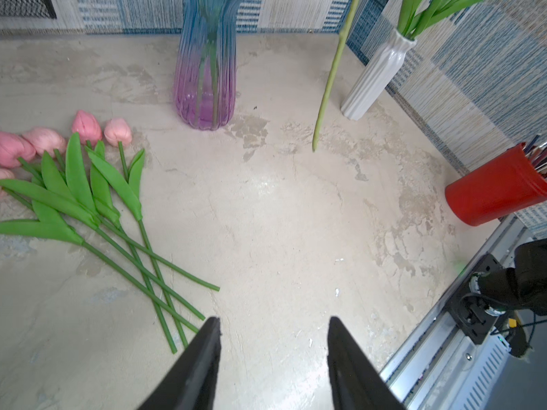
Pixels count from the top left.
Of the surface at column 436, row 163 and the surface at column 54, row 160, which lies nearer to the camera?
Going with the surface at column 54, row 160.
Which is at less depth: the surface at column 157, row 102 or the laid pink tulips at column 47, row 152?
The laid pink tulips at column 47, row 152, by the look of it.
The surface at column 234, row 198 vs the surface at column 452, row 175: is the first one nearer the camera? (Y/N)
Y
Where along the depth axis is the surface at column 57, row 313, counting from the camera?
Roughly 9.9 in from the viewpoint.
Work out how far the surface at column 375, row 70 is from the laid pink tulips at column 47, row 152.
They're about 22.1 in apart.
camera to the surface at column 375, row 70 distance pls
About 18.2 in.
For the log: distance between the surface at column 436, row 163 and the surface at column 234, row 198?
Around 21.4 in.
